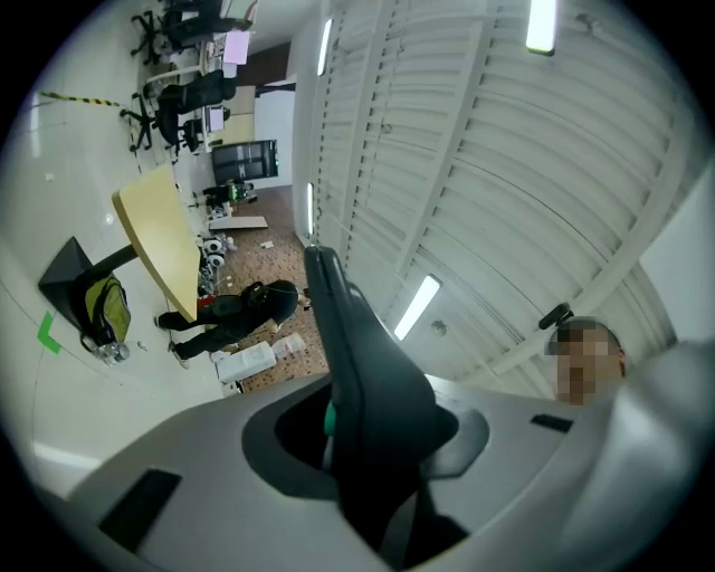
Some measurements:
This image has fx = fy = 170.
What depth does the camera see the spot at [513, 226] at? Relative to the camera, the spot at [513, 226] sits at a depth of 1.16 metres.
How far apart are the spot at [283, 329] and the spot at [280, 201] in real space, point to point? Between the spot at [283, 329] and the spot at [280, 201], the distance is 6.10 metres.
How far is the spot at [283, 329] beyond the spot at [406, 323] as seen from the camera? From the camera, the spot at [283, 329] is more distant than the spot at [406, 323] by 0.69 metres.
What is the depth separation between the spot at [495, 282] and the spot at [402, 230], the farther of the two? The distance from the camera to the spot at [402, 230] exceeds that to the spot at [495, 282] by 0.77 metres.
